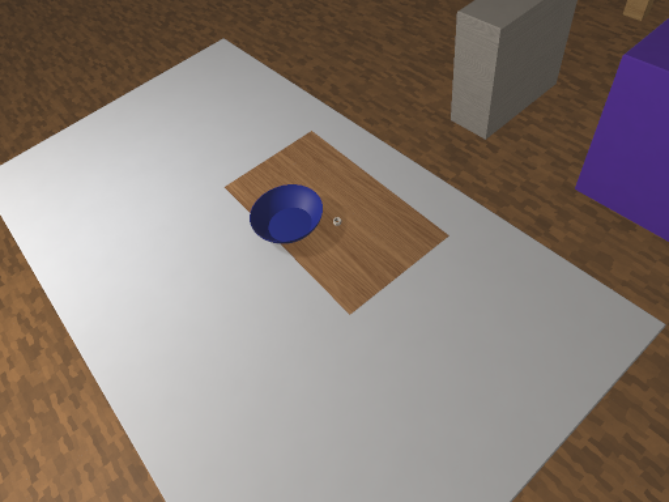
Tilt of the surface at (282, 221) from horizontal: 0 deg
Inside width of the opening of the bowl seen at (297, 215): 16 centimeters
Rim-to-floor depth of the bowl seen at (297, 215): 4 centimeters
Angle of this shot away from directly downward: 37 deg
